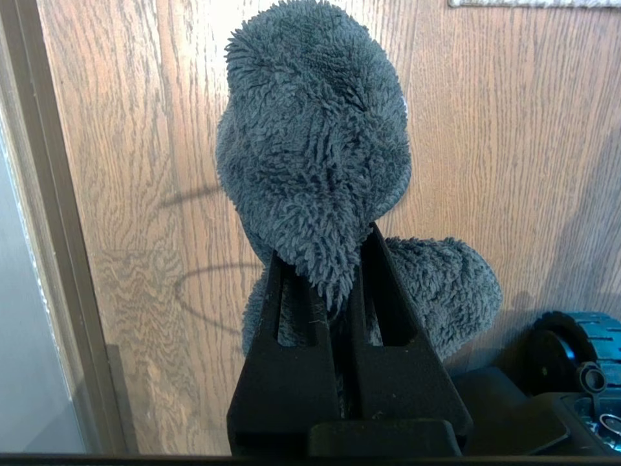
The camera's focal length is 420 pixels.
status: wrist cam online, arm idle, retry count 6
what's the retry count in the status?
6
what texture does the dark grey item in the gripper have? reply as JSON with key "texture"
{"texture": "fluffy"}
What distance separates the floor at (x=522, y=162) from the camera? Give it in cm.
It's roughly 48.5 cm from the lens.
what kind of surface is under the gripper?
wood-grain floor
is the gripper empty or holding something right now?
holding something
